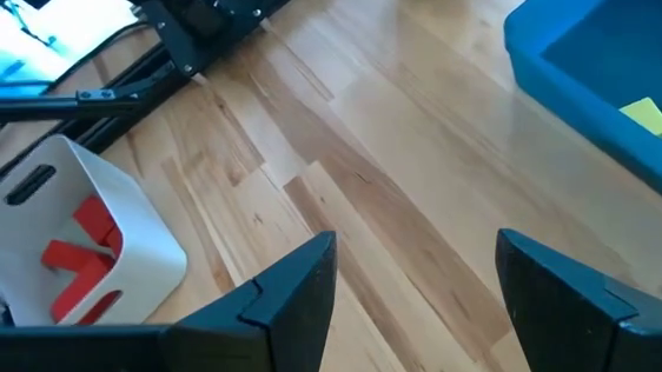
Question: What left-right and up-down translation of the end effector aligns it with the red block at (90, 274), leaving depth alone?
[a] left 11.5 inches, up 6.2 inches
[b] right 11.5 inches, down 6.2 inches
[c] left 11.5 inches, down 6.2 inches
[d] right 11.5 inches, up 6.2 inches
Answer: [c] left 11.5 inches, down 6.2 inches

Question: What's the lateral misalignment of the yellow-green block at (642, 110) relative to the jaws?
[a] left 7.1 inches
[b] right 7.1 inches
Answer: [b] right 7.1 inches

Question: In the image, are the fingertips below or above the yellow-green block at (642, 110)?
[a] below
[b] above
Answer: [a] below

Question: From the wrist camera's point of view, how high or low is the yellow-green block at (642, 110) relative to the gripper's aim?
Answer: up 0.2 inches

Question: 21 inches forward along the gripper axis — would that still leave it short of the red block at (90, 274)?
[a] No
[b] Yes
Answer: [a] No

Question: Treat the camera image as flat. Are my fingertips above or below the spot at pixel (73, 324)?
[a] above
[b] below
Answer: [a] above

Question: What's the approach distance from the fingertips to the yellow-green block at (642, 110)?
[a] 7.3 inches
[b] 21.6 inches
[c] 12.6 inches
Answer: [a] 7.3 inches

